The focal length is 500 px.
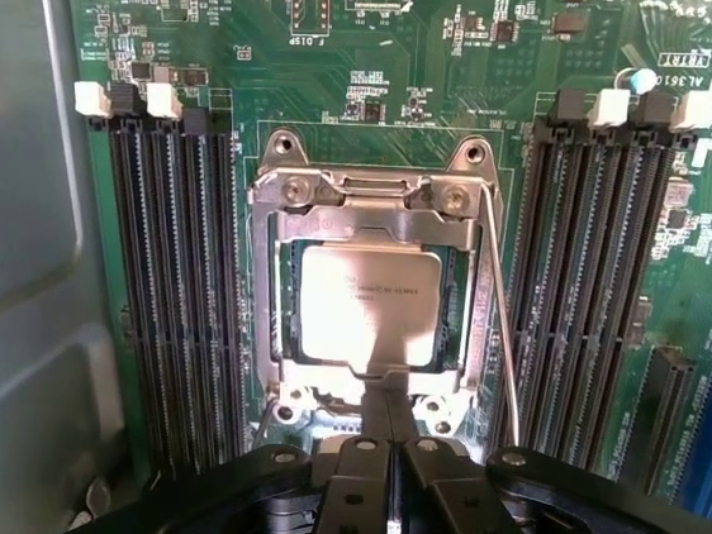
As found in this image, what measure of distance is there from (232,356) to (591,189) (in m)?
0.124

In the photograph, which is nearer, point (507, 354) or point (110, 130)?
point (110, 130)

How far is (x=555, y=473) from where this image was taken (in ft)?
0.321

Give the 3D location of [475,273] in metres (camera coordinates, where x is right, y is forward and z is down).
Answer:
(0.036, 0.152, 0.002)

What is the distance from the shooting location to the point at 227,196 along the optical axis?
0.150m

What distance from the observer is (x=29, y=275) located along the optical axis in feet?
0.444

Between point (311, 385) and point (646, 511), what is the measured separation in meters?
0.106

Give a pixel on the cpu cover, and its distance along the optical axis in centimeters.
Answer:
(269,299), 16.1 centimeters

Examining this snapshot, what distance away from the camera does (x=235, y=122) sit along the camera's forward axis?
0.147 meters

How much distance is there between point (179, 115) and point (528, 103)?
0.096m

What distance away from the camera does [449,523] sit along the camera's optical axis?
78 mm

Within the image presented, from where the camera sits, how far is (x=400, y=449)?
0.115 m

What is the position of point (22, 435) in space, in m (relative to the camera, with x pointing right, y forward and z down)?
(-0.096, 0.140, 0.049)

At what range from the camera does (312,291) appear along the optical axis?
154mm

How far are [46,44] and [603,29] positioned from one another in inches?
5.96

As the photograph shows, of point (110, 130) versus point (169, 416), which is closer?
point (110, 130)

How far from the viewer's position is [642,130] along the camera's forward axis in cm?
12.4

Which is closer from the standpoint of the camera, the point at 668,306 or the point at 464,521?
the point at 464,521
